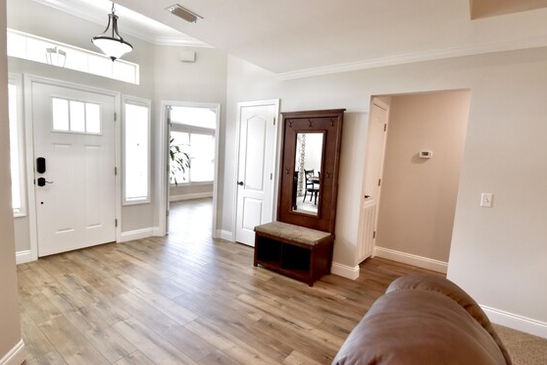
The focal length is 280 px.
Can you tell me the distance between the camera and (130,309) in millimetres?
2463

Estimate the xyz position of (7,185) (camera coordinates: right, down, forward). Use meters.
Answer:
(-1.62, 0.02, 1.62)

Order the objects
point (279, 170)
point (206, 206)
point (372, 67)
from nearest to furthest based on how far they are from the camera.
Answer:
point (372, 67) < point (279, 170) < point (206, 206)

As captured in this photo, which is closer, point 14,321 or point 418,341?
point 418,341

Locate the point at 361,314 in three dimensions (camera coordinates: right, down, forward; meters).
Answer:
(0.82, 1.24, 2.66)

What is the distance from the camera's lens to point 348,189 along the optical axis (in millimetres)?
3379

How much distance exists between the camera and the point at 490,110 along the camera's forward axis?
2.60 meters

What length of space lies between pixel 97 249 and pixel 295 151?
3.06 meters

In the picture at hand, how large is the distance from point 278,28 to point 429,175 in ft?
9.06

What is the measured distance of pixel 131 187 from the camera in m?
4.21

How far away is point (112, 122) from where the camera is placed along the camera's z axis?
385cm

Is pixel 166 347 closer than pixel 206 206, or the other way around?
pixel 166 347

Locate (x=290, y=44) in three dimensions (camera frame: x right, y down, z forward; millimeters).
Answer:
(165, -1363, 2751)

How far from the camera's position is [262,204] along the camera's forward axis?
4143 mm

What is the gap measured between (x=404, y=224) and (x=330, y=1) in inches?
124

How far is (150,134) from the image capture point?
14.1 ft

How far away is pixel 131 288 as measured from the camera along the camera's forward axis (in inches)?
111

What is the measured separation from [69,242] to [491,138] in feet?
16.3

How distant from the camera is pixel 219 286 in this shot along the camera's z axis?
3.02m

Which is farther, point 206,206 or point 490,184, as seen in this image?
point 206,206

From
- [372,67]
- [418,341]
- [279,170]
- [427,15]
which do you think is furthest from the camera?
[279,170]

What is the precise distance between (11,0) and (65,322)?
339 cm

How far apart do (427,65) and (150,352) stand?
3.50 metres
